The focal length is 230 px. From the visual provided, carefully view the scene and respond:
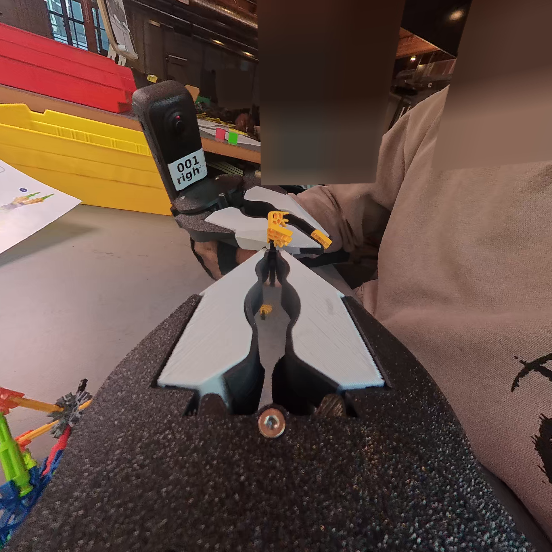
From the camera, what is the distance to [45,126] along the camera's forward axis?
0.46 metres

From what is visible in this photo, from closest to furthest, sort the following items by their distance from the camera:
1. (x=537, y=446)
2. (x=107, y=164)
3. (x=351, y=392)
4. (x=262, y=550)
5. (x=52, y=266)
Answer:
1. (x=262, y=550)
2. (x=351, y=392)
3. (x=537, y=446)
4. (x=52, y=266)
5. (x=107, y=164)

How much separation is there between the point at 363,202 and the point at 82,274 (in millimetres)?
400

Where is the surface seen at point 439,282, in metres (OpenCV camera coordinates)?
(0.170, 0.007, 0.241)

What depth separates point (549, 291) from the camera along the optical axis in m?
0.17

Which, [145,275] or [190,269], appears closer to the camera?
[145,275]

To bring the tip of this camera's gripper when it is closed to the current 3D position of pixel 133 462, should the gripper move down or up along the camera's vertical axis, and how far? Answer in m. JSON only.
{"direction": "down", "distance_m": 0.051}

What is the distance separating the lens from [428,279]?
25.2cm

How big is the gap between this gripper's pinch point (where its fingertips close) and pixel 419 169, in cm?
26.0

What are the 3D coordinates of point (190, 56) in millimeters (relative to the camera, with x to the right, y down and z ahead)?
(-1621, -4170, 4405)

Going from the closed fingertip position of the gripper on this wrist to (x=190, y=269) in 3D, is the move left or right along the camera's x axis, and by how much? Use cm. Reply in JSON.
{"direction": "left", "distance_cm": 11.8}

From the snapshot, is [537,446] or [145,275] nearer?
[537,446]

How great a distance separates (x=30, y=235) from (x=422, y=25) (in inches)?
199.83

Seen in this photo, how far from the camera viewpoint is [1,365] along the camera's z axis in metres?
0.17

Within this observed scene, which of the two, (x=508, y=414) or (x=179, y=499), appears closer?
(x=179, y=499)

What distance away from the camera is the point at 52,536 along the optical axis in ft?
0.13

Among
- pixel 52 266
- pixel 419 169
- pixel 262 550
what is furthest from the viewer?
pixel 419 169

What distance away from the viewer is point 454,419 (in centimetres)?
5.7

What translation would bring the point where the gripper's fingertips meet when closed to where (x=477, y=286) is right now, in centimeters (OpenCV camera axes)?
(18.4, 2.4, 5.8)

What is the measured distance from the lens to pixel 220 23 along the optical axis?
175.09 inches

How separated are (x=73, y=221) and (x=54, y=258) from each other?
10.4 cm

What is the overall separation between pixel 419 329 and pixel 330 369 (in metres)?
0.22

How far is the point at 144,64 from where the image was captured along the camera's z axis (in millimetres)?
4178

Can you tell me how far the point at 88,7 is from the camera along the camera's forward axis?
12.142 feet

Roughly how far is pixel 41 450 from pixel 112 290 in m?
0.15

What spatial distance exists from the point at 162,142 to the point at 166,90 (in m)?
0.04

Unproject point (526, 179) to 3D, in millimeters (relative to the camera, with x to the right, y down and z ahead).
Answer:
(210, -81, 194)
